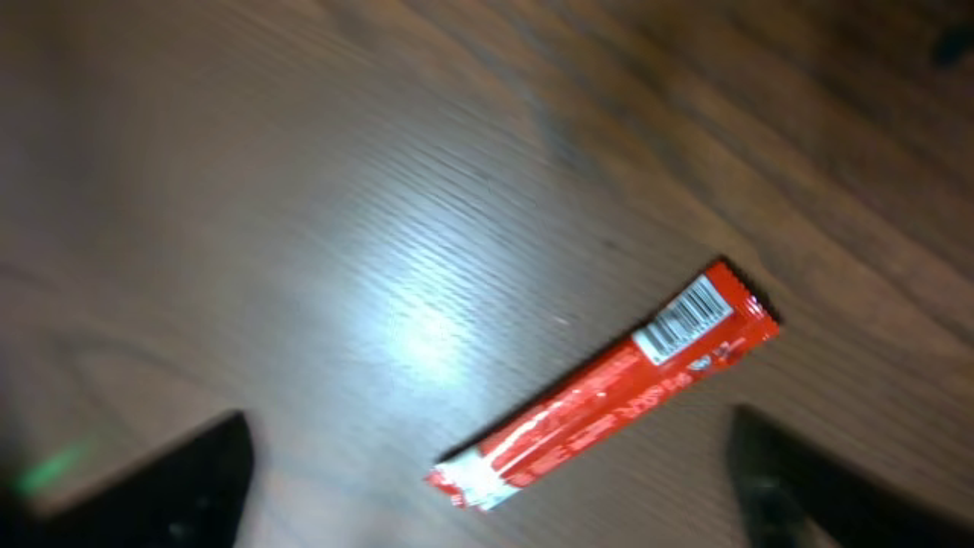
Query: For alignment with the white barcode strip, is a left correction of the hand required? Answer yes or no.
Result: No
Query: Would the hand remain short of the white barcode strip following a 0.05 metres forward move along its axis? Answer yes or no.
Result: Yes
